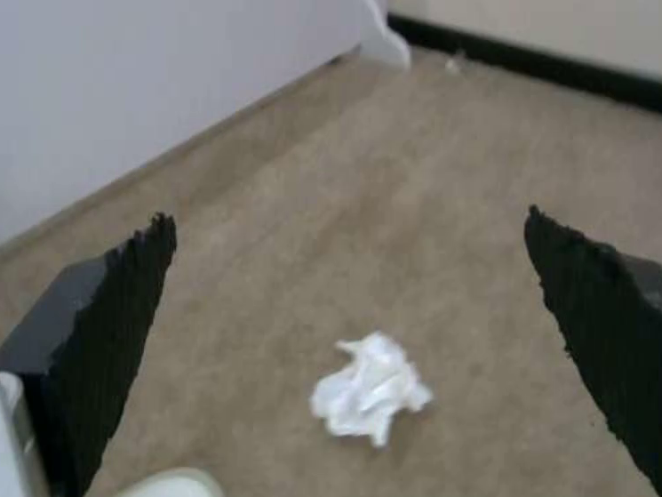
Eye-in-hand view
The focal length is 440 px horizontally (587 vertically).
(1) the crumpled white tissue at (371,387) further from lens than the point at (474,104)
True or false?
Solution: false
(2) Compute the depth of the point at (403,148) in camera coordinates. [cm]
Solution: about 75.1cm
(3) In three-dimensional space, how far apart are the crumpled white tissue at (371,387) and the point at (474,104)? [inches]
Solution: about 23.0in
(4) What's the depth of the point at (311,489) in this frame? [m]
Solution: about 0.381m
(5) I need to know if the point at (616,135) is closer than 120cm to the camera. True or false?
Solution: true
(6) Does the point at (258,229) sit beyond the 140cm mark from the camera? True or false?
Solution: false
